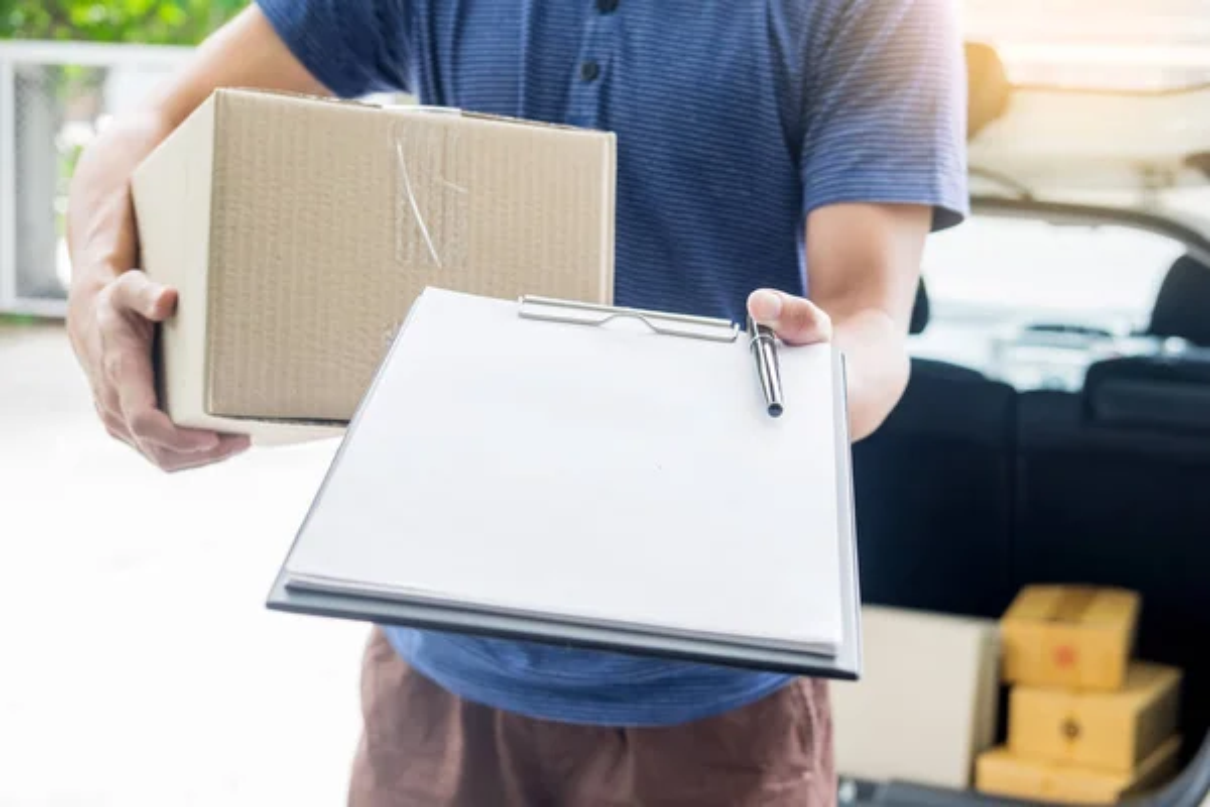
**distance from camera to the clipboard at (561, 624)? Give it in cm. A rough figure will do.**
Approximately 106 centimetres

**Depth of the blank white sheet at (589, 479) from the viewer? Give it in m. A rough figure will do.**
Approximately 1.12 metres

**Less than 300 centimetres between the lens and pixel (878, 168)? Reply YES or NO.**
YES

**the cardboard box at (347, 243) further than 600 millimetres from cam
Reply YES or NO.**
YES

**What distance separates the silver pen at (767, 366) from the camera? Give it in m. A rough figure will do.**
Approximately 1.17 metres

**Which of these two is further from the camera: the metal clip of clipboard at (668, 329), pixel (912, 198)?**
Pixel (912, 198)

